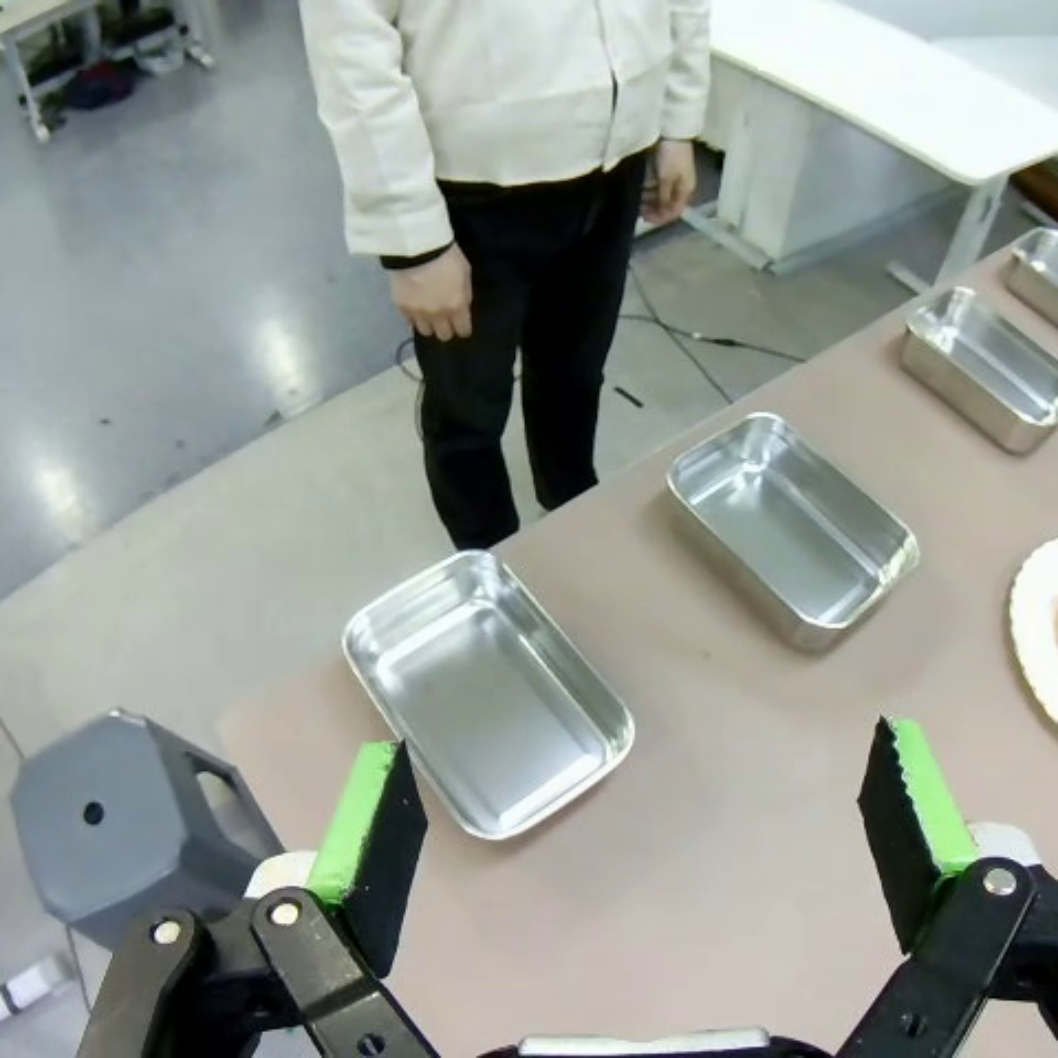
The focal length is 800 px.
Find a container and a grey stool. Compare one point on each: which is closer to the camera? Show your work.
Container: at (774, 516), depth ≈ 65.3 cm
Grey stool: at (124, 838), depth ≈ 87.7 cm
Depths: 65.3 < 87.7
Closer: container
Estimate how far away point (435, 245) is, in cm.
79.4
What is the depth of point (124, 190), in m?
2.595
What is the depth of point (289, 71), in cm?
320.2
